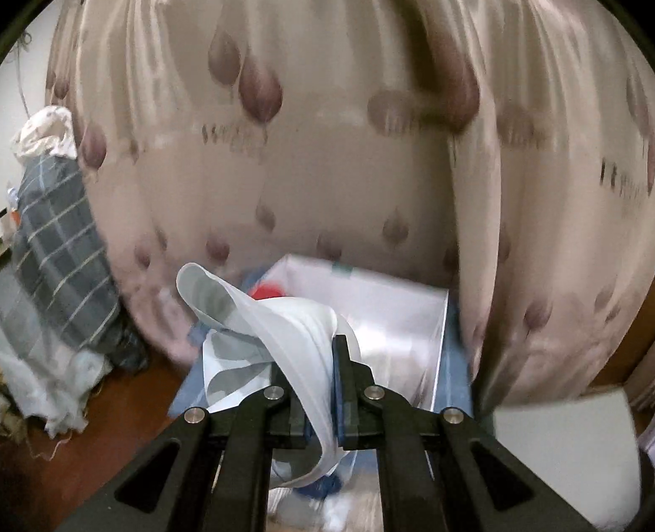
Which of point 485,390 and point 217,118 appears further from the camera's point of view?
point 485,390

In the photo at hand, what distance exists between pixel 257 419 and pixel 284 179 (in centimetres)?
48.8

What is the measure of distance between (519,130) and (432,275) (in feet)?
1.22

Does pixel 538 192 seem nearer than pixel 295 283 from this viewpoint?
Yes

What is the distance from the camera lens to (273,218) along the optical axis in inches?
22.26

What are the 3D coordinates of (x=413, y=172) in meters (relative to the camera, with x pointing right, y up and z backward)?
(0.151, 0.166, -0.416)

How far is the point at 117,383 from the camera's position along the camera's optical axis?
75.5cm

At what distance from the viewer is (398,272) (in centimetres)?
57.3

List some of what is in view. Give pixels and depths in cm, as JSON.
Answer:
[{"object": "open white box", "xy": [367, 297], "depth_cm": 44.3}, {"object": "leaf-patterned curtain", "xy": [325, 158], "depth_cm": 44.5}]

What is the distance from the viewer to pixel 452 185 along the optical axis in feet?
1.34

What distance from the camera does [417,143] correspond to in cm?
38.1

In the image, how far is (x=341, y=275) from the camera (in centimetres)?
44.4

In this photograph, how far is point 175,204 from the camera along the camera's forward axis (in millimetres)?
516

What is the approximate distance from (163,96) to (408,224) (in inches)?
23.41

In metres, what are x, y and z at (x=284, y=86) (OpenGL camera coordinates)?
(-0.074, 0.319, -0.373)

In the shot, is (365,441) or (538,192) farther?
(538,192)

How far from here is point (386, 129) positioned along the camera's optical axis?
0.38 m

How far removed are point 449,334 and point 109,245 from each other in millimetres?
905
